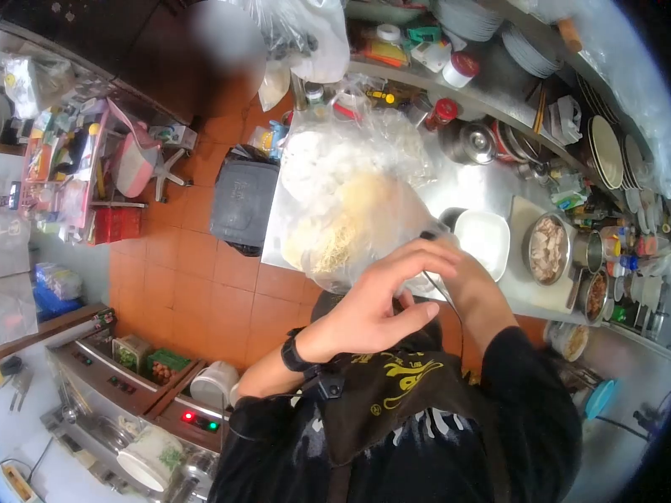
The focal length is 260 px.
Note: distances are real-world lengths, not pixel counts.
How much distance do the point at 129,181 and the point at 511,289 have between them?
6.255ft

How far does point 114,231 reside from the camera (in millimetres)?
1246

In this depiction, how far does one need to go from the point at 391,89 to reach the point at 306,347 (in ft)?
2.346

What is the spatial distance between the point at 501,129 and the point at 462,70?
360mm

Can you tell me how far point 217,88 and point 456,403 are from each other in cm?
194.1

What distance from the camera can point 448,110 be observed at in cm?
58.9

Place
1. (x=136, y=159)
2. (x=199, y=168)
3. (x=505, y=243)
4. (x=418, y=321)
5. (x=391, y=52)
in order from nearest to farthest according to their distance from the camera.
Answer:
(x=418, y=321) < (x=391, y=52) < (x=505, y=243) < (x=136, y=159) < (x=199, y=168)

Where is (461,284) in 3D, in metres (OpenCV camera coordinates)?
(0.227, 0.057, 0.418)

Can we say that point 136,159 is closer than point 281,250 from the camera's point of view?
No

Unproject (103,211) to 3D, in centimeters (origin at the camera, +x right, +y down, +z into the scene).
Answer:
(-145.4, -26.2, 112.4)

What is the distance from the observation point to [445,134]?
0.797m

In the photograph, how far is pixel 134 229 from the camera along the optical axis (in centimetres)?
143.0

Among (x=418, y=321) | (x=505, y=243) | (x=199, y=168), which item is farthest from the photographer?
(x=199, y=168)

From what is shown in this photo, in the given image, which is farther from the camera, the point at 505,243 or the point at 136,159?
the point at 136,159

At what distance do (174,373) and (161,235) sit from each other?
1020 millimetres

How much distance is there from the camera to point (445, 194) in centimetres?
73.5

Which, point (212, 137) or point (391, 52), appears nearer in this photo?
point (391, 52)

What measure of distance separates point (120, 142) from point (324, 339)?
1.853 m

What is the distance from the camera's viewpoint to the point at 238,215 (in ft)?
3.328

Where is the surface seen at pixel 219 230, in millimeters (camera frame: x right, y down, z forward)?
(-494, -91, 1019)

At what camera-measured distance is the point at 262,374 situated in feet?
1.139

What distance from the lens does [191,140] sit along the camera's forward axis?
4.521 feet

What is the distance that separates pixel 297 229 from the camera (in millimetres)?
662
